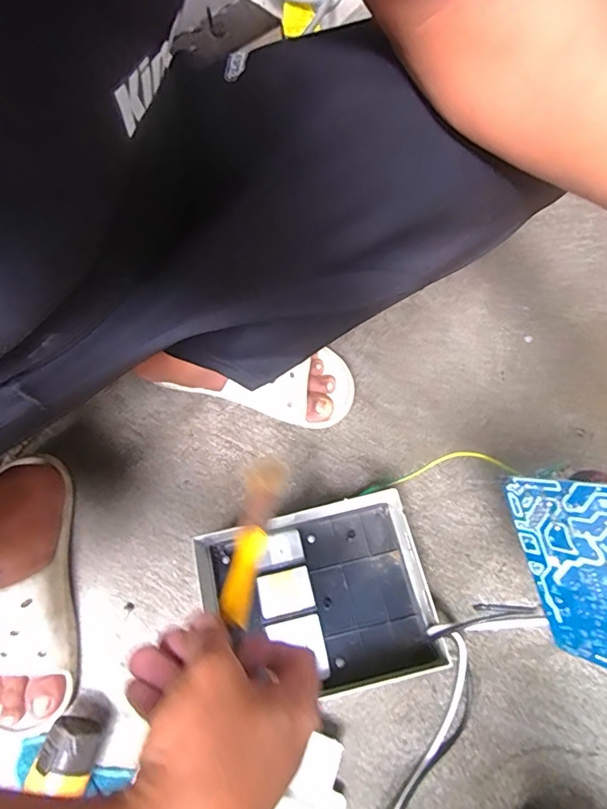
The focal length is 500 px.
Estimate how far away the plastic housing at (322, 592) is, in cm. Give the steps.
Edges: (204, 608), (418, 555)
Real span ≈ 21.7 cm
Apparent span = √((418 - 204)² + (608 - 555)²) = 220 px
Depth = focal length · real span / apparent span = 500 · 21.7 / 220 = 49.3 cm
